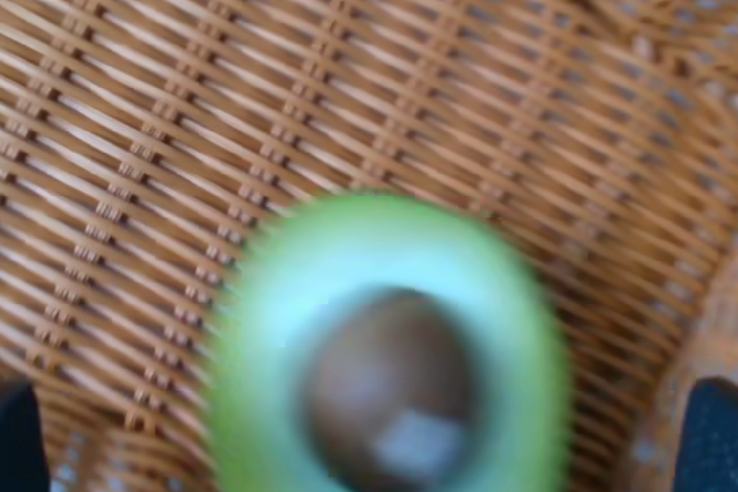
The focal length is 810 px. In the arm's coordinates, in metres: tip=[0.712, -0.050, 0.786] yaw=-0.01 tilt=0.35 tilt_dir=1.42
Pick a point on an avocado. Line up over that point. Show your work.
Avocado: pixel (389, 365)
Spot straight below the gripper: (337, 346)
Gap right in the picture ~ 0.010 m
Gap up in the picture ~ -0.003 m
Picture right, in the arm's axes = (cos(yaw), sin(yaw)) = (cos(-0.01), sin(-0.01)) = (1.000, -0.010)
Picture up, in the arm's axes = (-sin(yaw), cos(yaw)) = (0.010, 1.000)
Move = gap right * picture right + gap up * picture up = 0.010 * (1.000, -0.010) + (-0.003) * (0.010, 1.000) = (0.010, -0.003) m
New position = tip + move = (0.712, -0.050) + (0.010, -0.003) = (0.722, -0.053) m
Length of the move = sqrt(0.010**2 + (-0.003)**2) = 0.010 m
Lined up before the move (within 0.02 m)? 0.010 < 0.02, so yes
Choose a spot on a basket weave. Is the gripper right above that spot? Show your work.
Basket weave: pixel (166, 75)
Spot straight below the gripper: (337, 346)
Gap right in the picture ~ -0.039 m
Gap up in the picture ~ 0.059 m
Picture right, in the arm's axes = (cos(yaw), sin(yaw)) = (cos(-0.01), sin(-0.01)) = (1.000, -0.010)
Picture up, in the arm's axes = (-sin(yaw), cos(yaw)) = (0.010, 1.000)
Move = gap right * picture right + gap up * picture up = -0.039 * (1.000, -0.010) + 0.059 * (0.010, 1.000) = (-0.038, 0.059) m
New position = tip + move = (0.712, -0.050) + (-0.038, 0.059) = (0.674, 0.009) m
Length of the move = sqrt((-0.038)**2 + 0.059**2) = 0.070 m
Lined up (within 0.02 m)? 0.070 >= 0.02, so no
